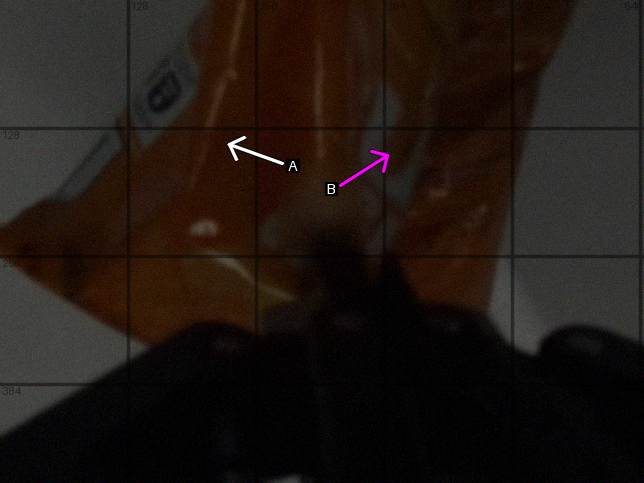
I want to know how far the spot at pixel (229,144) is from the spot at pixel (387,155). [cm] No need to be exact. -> 3 cm.
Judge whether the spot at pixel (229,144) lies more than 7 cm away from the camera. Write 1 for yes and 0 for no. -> 1
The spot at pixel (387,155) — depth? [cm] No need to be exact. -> 14 cm.
